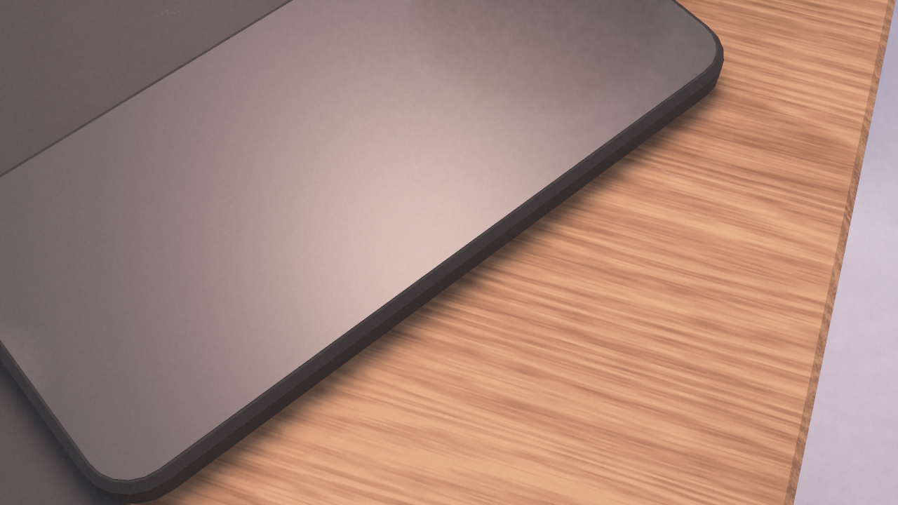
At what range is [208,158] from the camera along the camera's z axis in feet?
0.792

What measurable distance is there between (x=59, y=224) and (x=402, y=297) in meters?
0.069

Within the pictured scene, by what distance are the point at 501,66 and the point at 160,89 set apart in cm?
7.2

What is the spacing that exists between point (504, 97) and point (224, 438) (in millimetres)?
90

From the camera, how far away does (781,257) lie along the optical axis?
0.784 ft

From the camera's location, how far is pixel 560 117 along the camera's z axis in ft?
0.807

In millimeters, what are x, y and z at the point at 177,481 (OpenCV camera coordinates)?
(-48, 40, 212)

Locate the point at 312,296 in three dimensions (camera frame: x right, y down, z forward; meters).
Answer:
(-0.026, 0.008, 0.225)

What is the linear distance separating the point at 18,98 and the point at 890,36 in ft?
3.175

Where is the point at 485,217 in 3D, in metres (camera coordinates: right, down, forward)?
(0.007, -0.007, 0.234)

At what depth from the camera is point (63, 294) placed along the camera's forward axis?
0.226 m

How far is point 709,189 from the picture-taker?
247 mm

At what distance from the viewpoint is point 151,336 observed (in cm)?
22.1

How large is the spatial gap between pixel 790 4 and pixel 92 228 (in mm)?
161

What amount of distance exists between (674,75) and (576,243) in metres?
0.043

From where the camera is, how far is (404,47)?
0.256 meters

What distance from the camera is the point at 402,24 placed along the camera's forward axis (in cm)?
25.9

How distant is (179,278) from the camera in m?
0.227
